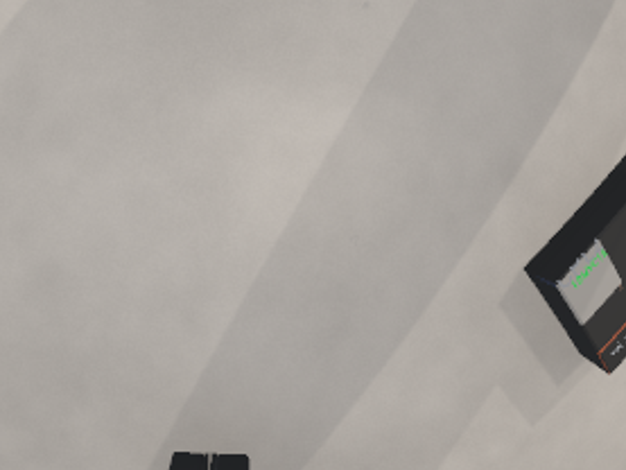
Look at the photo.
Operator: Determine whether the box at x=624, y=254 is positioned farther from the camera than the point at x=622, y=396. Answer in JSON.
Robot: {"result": false}
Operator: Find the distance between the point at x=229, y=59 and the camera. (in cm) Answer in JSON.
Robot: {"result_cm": 13.4}
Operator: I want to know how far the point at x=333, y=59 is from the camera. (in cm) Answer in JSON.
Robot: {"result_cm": 13.8}
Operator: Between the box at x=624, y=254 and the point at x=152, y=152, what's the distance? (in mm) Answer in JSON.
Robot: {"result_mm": 145}
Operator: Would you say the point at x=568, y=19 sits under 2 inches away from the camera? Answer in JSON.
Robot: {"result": false}
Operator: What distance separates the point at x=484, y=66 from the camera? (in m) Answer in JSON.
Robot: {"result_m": 0.144}
